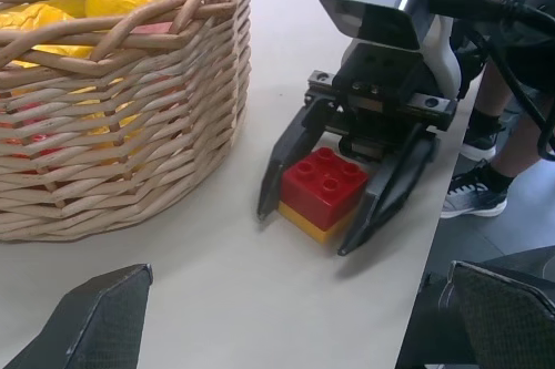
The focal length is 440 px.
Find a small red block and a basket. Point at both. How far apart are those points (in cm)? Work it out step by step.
Small red block: at (322, 187), depth ≈ 21.2 cm
Basket: at (56, 149), depth ≈ 18.2 cm
Gap in the image plane ≈ 11.6 cm
Depth gap = 21.2 - 18.2 = 3.0 cm
Distance = sqrt(gap in the image plane^2 + depth gap^2) = sqrt(11.6^2 + 3.0^2) = 12.0 cm
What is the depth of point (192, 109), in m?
0.21
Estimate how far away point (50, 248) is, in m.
0.21
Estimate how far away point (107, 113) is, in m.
0.18
